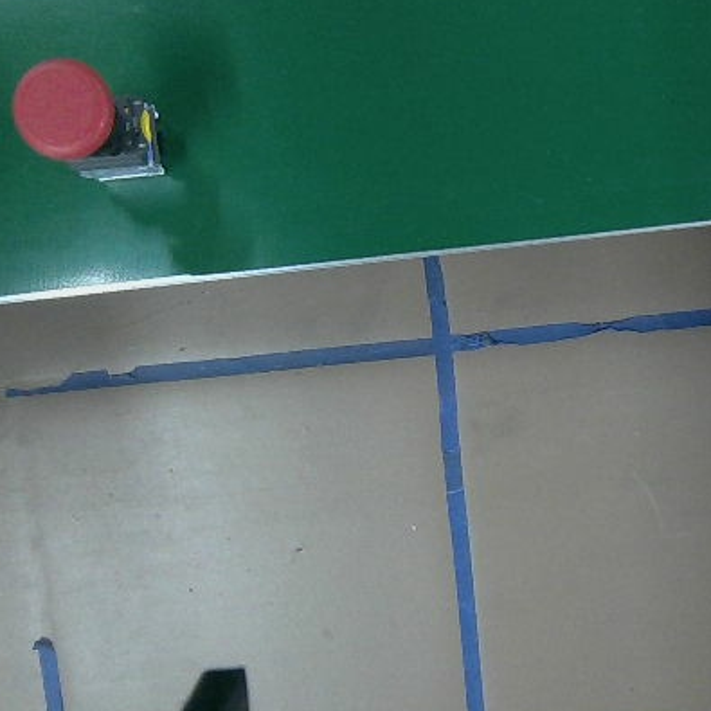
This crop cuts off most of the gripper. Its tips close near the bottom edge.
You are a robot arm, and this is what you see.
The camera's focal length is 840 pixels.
**how should u move the fingers to reach the red cap @ (62, 101) (side, height, depth)
Roughly is fine. Write numbers in words.**
Left by one hundred sixty millimetres / up by one hundred forty-eight millimetres / forward by one hundred eighty-seven millimetres

